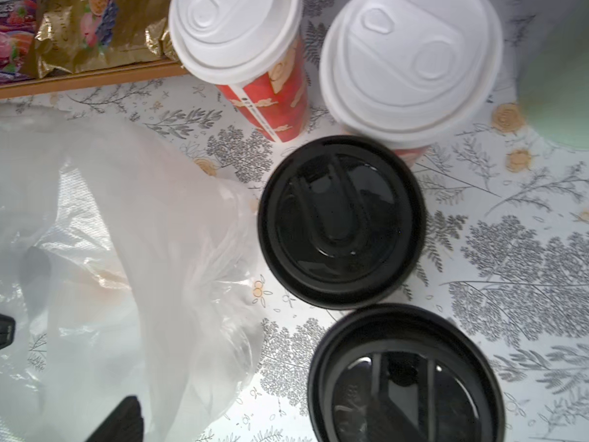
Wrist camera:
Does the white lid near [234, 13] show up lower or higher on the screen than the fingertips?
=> higher
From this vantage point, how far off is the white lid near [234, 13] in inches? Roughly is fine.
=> around 8 in
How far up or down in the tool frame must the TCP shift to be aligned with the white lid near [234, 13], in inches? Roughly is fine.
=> 4 in up
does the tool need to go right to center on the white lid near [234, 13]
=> no
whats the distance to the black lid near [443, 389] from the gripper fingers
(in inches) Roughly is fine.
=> around 4 in
